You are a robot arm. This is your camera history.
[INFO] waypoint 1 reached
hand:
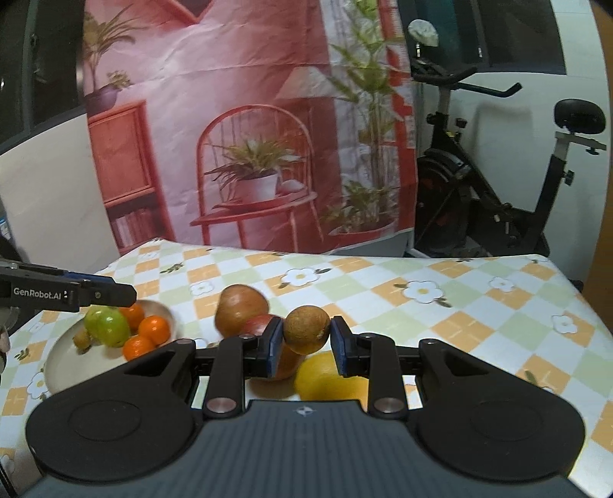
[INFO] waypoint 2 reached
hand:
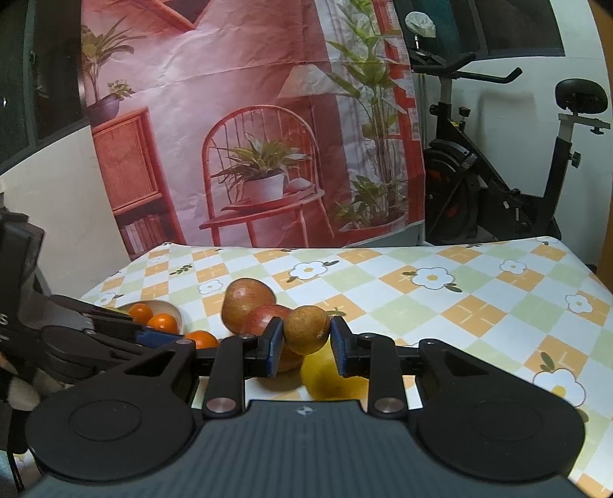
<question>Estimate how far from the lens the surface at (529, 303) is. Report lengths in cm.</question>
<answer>Approx. 24.4 cm</answer>
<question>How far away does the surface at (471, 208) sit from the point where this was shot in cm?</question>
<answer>Approx. 108.8 cm</answer>
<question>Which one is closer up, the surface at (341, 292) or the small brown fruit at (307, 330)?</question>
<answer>The small brown fruit at (307, 330)</answer>
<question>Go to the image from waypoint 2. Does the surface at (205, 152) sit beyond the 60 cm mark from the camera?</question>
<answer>Yes</answer>
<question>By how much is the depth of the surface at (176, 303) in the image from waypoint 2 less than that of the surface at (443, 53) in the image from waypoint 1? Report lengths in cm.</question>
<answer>84.4 cm</answer>
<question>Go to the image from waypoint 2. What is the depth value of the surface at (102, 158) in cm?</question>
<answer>Approx. 70.1 cm</answer>
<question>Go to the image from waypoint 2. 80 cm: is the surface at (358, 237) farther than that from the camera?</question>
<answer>Yes</answer>
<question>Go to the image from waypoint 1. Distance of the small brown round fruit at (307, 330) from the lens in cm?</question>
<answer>Approx. 13.2 cm</answer>
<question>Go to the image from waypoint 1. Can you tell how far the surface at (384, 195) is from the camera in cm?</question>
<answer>Approx. 116.6 cm</answer>
